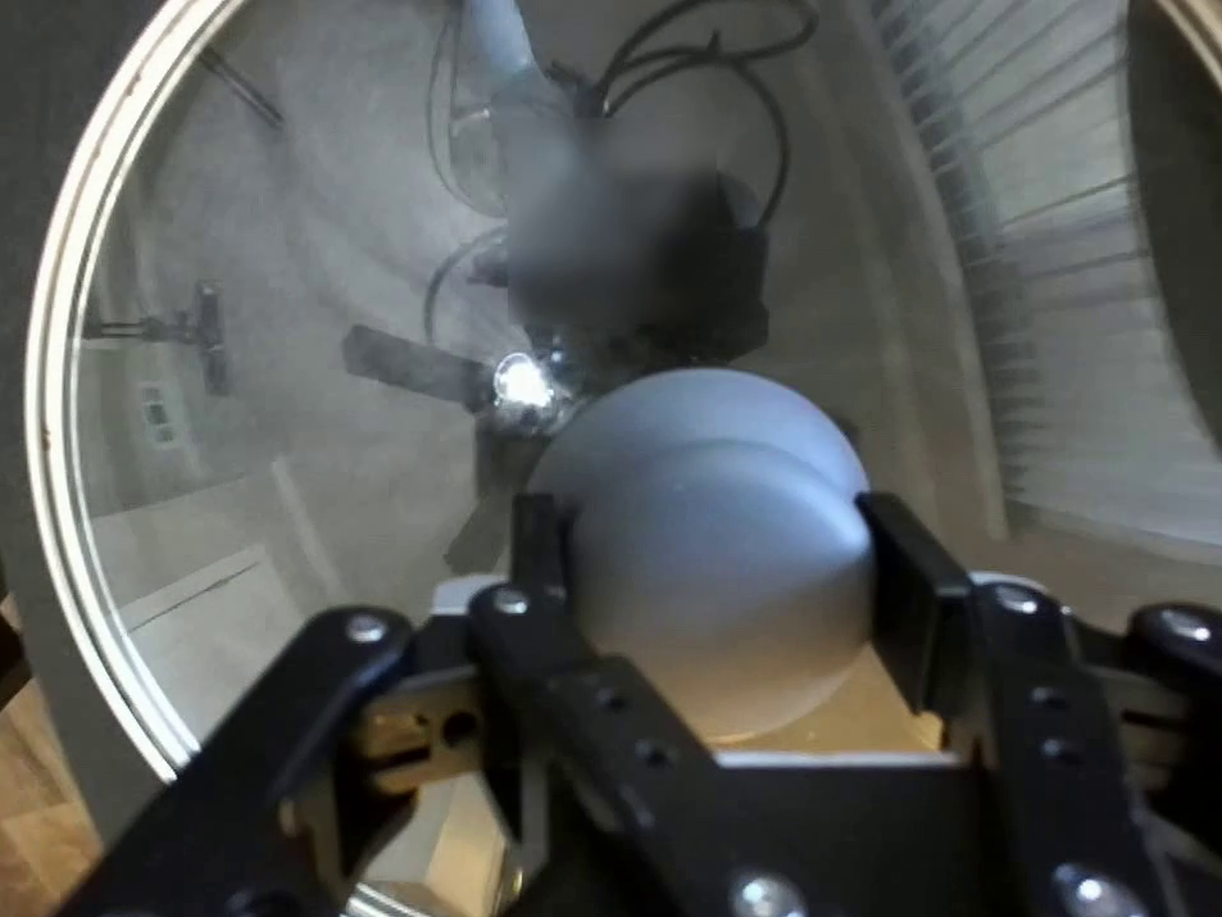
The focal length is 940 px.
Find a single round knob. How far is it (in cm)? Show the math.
Position in the image: (719, 584)
Opposite edges: (658, 375), (788, 723)
Span in the image = sqrt((788 - 658)^2 + (723 - 375)^2) = 371 px
Actual span ≈ 6.0 cm
Depth = focal length * actual span / span in the image = 940 * 6.0 / 371 = 15.2 cm
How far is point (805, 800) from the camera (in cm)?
9.0
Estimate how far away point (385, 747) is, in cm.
11.3
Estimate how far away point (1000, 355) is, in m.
0.20
